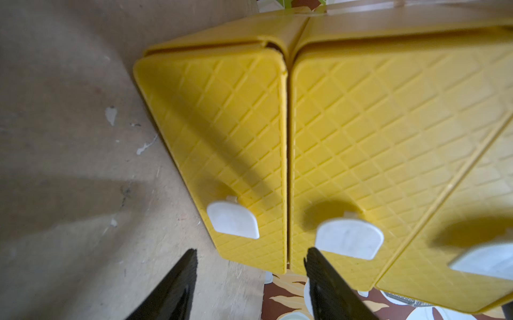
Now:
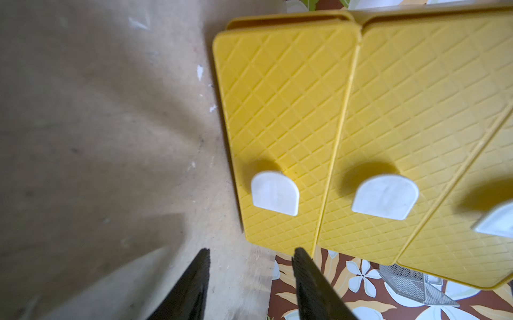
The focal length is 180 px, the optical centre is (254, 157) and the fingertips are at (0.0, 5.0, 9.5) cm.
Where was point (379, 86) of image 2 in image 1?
[325, 125]
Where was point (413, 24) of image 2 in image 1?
[354, 56]
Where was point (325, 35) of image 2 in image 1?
[245, 64]
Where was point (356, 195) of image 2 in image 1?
[317, 234]
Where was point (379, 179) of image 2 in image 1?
[337, 222]
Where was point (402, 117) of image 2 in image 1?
[356, 157]
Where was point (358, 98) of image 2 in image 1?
[303, 137]
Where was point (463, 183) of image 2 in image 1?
[436, 219]
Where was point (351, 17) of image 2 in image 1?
[280, 43]
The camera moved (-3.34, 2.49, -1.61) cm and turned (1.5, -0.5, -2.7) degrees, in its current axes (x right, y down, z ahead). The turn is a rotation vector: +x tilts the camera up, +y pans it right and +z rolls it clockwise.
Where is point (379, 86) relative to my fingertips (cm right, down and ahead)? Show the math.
In image 1: (325, 125)
Lens distortion: small
With the camera's turn undone = (325, 125) rotated by (-1.5, 0.5, 2.7) degrees = (328, 133)
Shift in x = 328 - 379 = -51 px
Pixels from centre = 328 - 254 = 74 px
Depth = (focal length * move right - pixels from centre * move ahead) / shift = (180 * (-3.34) - 74 * (-1.61)) / (-51) = (-601.2 - (-119.14)) / (-51) = -482.06 / (-51) = 9.5 cm
Right of the camera: about 6.6 cm
Down from the camera: about -3.5 cm
From the fingertips = (right, down, depth) - fingertips = (6.6, -3.5, 9.5) - (0.0, 5.0, 9.5) = (6.6, -8.5, 0.0) cm
Between the fingers? no
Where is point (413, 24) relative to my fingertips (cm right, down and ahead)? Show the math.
In image 1: (354, 56)
Lens distortion: small
With the camera's turn undone = (354, 56) rotated by (-1.5, 0.5, 2.7) degrees = (359, 66)
Shift in x = 359 - 413 = -54 px
Pixels from centre = 359 - 254 = 105 px
Depth = (focal length * move right - pixels from centre * move ahead) / shift = (180 * (-3.34) - 105 * (-1.61)) / (-54) = (-601.2 - (-169.05)) / (-54) = -432.15 / (-54) = 8.0 cm
Right of the camera: about 7.1 cm
Down from the camera: about -5.5 cm
From the fingertips = (right, down, depth) - fingertips = (7.1, -5.5, 8.0) - (0.0, 5.0, 9.5) = (7.1, -10.5, -1.5) cm
Between the fingers? no
